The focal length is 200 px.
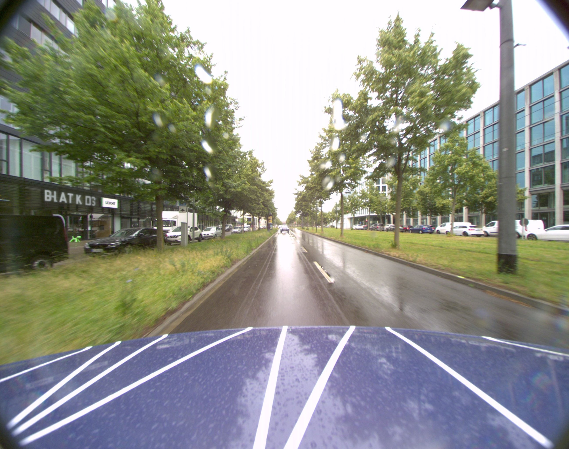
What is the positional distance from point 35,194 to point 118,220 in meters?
8.24

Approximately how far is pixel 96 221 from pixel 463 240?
36.1m

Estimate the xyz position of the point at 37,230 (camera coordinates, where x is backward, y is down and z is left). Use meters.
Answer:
(-6.45, 0.12, 8.00)

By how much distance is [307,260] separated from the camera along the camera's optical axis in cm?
878

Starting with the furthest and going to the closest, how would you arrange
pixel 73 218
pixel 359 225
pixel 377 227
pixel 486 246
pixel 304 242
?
pixel 359 225 > pixel 377 227 > pixel 73 218 > pixel 304 242 > pixel 486 246

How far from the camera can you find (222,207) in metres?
18.6

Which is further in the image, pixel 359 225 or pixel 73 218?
pixel 359 225

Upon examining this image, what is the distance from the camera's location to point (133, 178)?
267 inches

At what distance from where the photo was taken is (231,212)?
776 inches

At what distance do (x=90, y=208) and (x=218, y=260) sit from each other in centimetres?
2133

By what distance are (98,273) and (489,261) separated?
12.8 meters

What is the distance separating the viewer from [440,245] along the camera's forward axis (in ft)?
39.2

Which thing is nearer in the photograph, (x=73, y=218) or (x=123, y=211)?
(x=73, y=218)

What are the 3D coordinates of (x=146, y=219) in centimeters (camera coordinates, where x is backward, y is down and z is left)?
(-2830, -108, 1968)

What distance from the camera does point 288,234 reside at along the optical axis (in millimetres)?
44635

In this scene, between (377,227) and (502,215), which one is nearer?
(502,215)

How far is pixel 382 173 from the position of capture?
10.9 metres

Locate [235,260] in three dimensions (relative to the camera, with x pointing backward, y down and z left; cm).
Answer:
(-870, 147, 219)

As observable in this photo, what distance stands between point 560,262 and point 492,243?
8.06 meters

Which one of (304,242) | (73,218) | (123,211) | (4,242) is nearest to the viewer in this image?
(4,242)

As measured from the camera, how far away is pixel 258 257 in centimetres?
1028

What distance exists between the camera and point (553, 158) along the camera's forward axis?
29.6 meters

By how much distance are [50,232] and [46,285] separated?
3526 millimetres
